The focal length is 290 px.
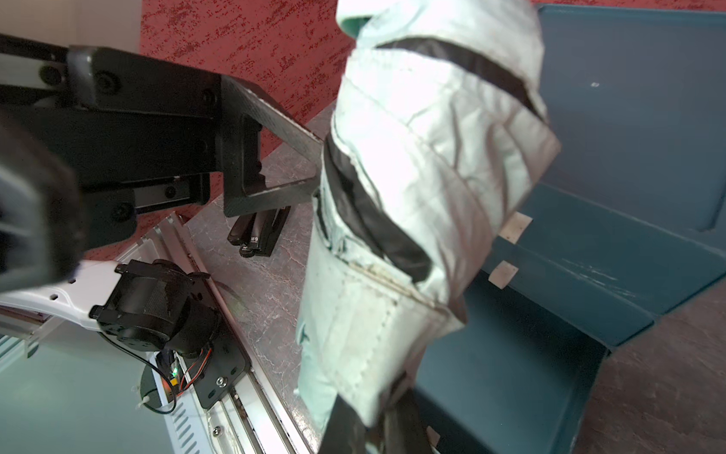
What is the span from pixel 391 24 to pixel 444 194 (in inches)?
1.59

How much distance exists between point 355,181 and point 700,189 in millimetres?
191

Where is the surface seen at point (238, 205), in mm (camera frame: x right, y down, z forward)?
(-66, -11, 155)

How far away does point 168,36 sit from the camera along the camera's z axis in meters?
0.497

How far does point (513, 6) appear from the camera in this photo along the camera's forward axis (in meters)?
0.064

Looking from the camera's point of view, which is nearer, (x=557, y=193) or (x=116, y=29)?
(x=116, y=29)

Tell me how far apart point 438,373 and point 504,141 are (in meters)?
0.326

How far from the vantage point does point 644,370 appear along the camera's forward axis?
282 millimetres

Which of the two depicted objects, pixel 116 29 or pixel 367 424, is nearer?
pixel 367 424

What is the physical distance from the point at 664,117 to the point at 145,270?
1.604 ft

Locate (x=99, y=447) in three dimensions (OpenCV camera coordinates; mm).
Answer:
(-346, 271, 408)

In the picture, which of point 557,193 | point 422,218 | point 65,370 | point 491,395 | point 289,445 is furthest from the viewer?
point 65,370

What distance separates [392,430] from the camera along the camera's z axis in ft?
0.220

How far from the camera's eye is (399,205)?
6.6 cm

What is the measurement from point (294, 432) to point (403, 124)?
38.3 cm

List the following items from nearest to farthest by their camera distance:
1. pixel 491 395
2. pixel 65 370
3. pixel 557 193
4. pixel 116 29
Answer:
pixel 116 29 < pixel 557 193 < pixel 491 395 < pixel 65 370

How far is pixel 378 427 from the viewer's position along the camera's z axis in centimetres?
6.9

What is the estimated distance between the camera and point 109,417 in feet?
1.400

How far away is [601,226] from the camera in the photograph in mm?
160

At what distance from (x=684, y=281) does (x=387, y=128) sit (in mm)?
188

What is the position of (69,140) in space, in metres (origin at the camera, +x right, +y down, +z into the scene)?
(-0.102, -0.028, 0.103)

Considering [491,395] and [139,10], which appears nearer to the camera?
[139,10]

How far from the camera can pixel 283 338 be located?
0.415 m
